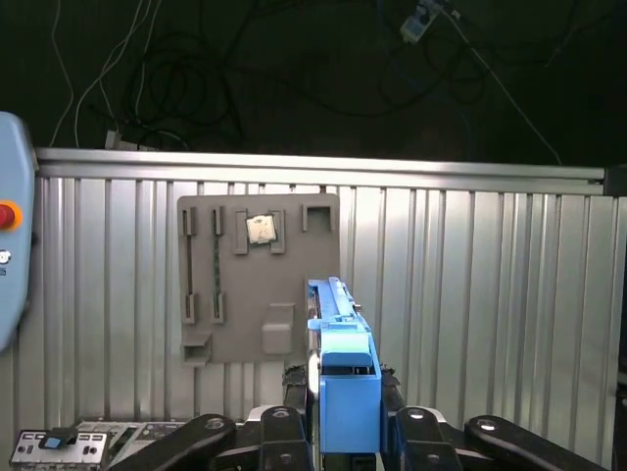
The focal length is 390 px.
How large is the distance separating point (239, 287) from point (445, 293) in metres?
0.273

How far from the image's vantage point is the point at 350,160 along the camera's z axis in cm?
50.4

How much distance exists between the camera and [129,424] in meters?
0.491

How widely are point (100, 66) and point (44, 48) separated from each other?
20.1cm

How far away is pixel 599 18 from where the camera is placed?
4.321 feet

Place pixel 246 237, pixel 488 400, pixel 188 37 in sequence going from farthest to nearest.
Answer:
1. pixel 188 37
2. pixel 488 400
3. pixel 246 237

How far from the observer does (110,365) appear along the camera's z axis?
0.508 meters

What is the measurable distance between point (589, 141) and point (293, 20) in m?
1.102

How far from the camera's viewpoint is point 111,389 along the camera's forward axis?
20.08 inches

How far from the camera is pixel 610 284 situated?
524 millimetres

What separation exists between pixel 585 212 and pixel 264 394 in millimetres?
498

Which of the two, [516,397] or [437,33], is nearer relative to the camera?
[516,397]

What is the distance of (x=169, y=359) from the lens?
51.0 centimetres

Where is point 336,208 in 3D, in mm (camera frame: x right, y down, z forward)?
(30, -41, 502)

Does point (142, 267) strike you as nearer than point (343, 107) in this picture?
Yes

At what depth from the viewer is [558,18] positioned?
131.3cm

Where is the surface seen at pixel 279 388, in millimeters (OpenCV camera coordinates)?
(-45, 197, 516)

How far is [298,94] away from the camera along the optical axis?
4.252ft

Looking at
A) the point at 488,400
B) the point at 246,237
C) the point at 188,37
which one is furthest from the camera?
the point at 188,37

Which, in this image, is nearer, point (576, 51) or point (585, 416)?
point (585, 416)

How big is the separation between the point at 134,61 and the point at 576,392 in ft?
4.811

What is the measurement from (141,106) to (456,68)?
1.072 m

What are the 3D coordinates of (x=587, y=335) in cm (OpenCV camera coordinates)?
(37.6, 13.0, 52.6)
